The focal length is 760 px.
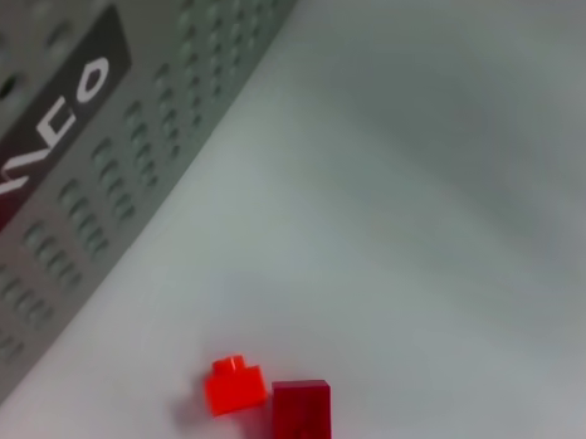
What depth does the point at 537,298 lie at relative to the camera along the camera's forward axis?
0.230 metres

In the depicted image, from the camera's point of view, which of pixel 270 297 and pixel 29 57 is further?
pixel 270 297

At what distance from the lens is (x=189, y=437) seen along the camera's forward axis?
0.209 meters

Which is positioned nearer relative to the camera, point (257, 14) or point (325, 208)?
point (257, 14)

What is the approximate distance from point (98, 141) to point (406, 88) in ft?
0.419

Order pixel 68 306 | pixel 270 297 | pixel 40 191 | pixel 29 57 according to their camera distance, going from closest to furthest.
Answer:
pixel 29 57 → pixel 40 191 → pixel 68 306 → pixel 270 297

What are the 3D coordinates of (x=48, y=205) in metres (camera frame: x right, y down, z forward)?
(-0.044, -0.002, 0.139)

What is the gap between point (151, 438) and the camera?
0.208 meters

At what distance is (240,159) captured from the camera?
0.233m

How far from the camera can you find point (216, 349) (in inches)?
8.53

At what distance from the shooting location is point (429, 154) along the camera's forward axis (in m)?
0.240

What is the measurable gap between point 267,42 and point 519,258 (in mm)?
99

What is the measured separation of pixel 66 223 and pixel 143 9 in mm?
47

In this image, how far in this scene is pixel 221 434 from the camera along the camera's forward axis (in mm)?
210

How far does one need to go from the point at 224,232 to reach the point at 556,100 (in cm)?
11.5

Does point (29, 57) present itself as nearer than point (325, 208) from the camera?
Yes

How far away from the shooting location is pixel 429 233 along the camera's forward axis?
0.233m

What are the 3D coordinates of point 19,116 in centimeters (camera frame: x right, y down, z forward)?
(-4.0, -1.5, 11.2)

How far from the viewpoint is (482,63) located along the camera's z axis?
251 millimetres

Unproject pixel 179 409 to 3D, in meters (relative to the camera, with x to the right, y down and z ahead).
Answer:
(-0.032, 0.053, 0.211)

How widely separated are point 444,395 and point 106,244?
10.5 centimetres

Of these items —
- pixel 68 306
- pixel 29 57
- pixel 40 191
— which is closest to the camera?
pixel 29 57

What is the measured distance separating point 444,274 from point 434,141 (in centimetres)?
4.3
